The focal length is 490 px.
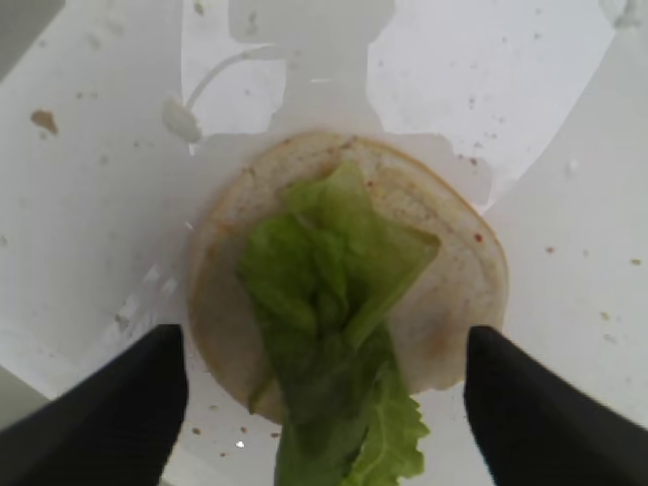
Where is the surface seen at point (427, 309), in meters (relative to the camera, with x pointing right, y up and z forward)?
(0.028, -0.023, 0.139)

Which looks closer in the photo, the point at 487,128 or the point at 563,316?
the point at 487,128

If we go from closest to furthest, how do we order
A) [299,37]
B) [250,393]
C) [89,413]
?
[89,413]
[299,37]
[250,393]

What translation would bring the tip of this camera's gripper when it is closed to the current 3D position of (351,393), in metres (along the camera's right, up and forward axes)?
(0.007, -0.011, 0.011)

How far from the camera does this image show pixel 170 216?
0.465ft

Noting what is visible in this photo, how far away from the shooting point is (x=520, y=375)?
92mm

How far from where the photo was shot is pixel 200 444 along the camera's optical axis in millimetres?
176

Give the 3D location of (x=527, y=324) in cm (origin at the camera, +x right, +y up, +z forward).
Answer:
(6.3, -3.0, 15.6)

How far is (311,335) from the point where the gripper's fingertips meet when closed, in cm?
1.0

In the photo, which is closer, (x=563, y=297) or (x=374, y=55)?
(x=374, y=55)

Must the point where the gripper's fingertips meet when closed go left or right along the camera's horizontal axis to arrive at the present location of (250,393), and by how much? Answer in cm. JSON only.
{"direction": "left", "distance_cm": 2.3}

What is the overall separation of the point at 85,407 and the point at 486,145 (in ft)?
0.362

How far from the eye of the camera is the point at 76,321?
0.156 metres

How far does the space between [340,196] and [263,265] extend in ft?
0.087

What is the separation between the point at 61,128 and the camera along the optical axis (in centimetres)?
13.2

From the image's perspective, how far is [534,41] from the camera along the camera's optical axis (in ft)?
0.407

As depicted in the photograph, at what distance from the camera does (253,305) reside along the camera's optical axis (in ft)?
0.443

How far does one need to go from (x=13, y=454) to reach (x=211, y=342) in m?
0.076

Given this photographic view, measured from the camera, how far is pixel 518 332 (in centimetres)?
15.7

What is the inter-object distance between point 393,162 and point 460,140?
2.2 centimetres

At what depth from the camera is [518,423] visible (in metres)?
0.091

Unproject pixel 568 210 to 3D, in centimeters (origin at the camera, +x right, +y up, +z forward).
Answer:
(6.9, 0.5, 14.1)

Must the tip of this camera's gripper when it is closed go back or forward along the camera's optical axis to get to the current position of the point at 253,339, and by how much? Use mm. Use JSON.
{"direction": "forward", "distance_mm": 23}

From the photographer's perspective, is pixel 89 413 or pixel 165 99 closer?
pixel 89 413

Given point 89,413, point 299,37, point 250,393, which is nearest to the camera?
point 89,413

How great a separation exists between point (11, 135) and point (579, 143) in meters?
0.152

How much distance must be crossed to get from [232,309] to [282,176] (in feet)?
0.132
